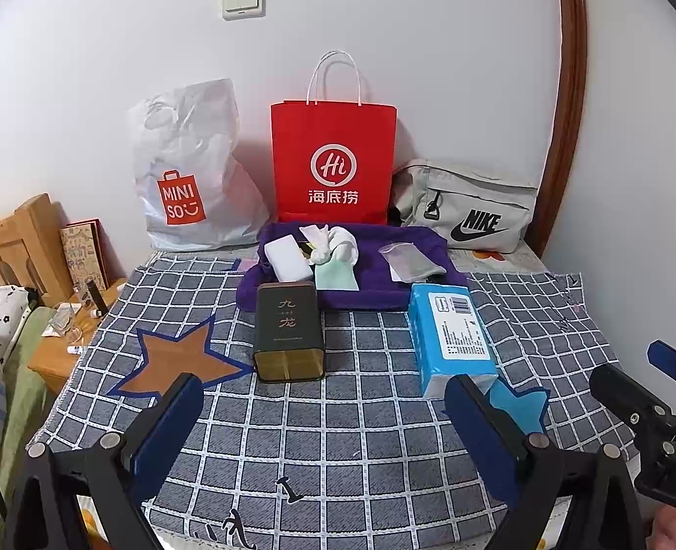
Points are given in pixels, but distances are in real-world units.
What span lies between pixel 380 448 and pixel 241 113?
65.9 cm

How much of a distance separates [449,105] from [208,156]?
52.9 cm

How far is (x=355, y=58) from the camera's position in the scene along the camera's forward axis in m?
0.52

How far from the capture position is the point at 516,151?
2.116ft

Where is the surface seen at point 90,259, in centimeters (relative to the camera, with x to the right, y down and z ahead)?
(-72.0, -5.7, 66.2)

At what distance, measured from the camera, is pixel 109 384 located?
0.958 ft

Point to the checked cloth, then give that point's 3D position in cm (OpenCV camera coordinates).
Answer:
[354, 442], at (1.9, 17.7, 28.6)

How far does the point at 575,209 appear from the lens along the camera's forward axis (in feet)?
2.00

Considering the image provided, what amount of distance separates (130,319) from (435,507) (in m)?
0.49

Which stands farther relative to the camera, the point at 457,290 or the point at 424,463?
the point at 457,290

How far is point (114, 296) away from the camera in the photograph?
691mm

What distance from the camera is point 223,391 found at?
32.3 centimetres

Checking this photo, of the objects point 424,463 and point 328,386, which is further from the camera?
point 328,386

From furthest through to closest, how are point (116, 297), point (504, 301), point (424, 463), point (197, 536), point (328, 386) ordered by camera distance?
point (116, 297) → point (504, 301) → point (328, 386) → point (424, 463) → point (197, 536)

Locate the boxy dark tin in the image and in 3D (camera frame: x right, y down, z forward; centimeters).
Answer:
[287,331], at (-5.6, 6.3, 33.0)

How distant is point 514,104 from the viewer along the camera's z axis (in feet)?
1.87

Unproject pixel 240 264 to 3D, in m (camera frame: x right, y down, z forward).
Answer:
(-0.179, -0.021, 0.534)

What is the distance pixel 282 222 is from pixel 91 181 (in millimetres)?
581

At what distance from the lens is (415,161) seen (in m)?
0.57
